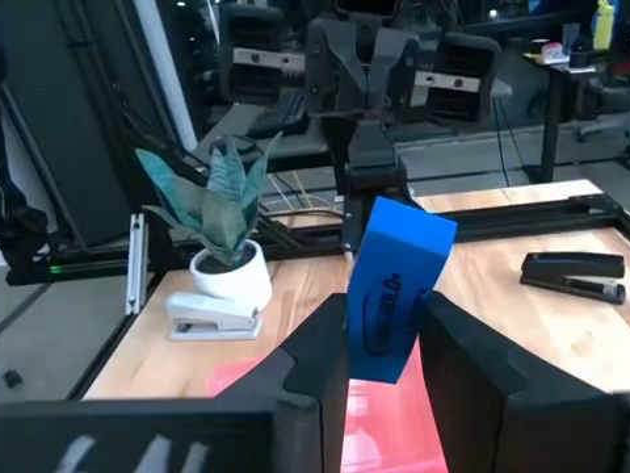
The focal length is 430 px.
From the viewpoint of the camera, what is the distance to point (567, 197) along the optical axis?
69.1 centimetres

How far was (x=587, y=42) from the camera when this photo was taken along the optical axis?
6.788ft

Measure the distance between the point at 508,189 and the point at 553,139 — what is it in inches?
80.11

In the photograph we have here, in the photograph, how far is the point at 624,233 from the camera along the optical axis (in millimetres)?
591

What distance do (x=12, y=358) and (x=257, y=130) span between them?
63.24 inches

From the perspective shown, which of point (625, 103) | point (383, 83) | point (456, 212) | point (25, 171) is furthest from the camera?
point (625, 103)

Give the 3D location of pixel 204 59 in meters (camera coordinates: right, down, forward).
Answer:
(-0.869, -1.394, 3.412)

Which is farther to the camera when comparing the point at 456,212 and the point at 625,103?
the point at 625,103

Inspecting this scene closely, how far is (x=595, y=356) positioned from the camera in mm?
417

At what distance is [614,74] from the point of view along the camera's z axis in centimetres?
187.5

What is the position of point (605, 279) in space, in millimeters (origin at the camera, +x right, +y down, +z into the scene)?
(358, 53, 494)

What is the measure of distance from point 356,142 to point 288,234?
184mm

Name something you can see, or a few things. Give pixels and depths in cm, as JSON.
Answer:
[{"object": "blue eraser", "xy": [393, 289], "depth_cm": 10.1}]

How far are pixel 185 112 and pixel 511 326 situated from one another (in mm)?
3381

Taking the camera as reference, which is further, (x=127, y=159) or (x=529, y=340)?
(x=127, y=159)

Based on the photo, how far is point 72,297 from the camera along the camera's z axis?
7.418 feet

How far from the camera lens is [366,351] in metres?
0.109

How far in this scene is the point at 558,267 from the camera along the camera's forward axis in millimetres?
503
